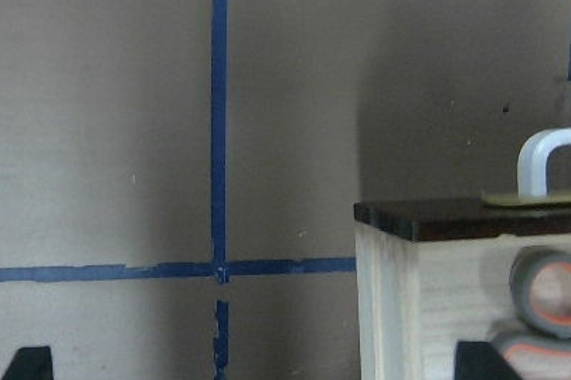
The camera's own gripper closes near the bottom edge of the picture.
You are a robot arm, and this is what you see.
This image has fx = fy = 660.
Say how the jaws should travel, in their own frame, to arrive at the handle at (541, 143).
148 mm right / 32 mm up / 155 mm forward
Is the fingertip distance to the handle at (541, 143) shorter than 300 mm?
yes
